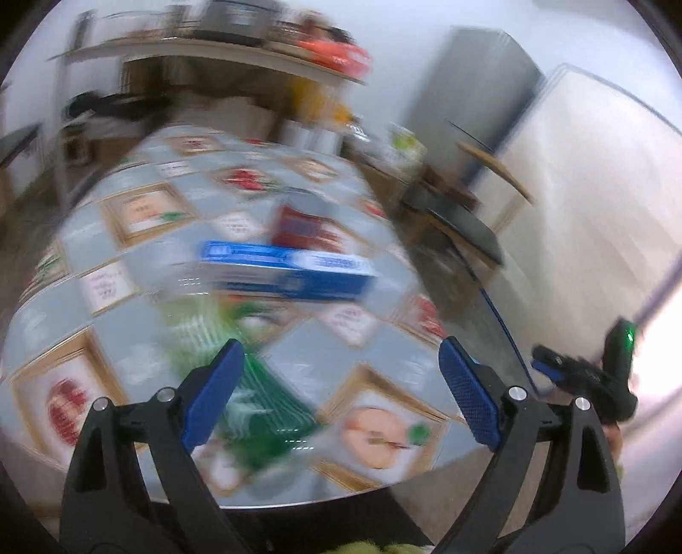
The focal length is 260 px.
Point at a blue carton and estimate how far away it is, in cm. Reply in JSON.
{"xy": [266, 270], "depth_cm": 26.6}
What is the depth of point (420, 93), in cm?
176.6
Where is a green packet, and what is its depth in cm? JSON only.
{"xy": [264, 420], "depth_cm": 19.4}
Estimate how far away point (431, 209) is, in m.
0.954
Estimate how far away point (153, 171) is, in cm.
36.0
